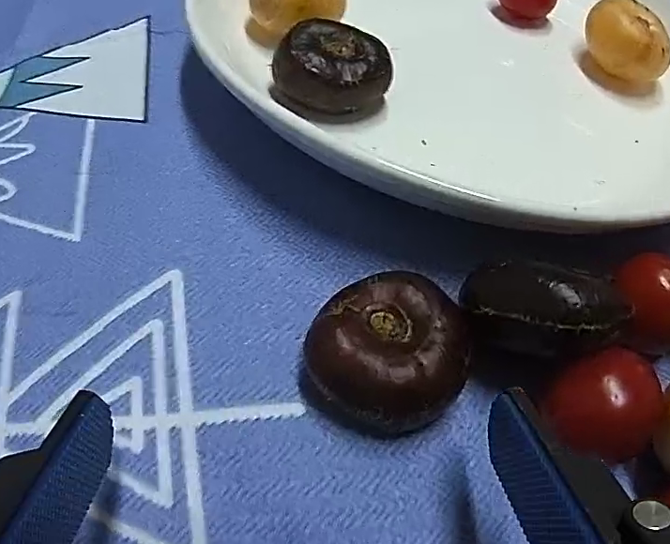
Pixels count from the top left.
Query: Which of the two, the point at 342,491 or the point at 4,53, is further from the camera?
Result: the point at 4,53
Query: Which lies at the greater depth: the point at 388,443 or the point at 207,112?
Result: the point at 207,112
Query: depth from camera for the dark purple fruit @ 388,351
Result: about 138 millimetres
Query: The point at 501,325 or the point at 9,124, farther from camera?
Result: the point at 9,124
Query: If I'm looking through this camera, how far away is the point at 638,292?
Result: about 148 millimetres
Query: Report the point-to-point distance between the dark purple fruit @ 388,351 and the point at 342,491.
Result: about 37 millimetres
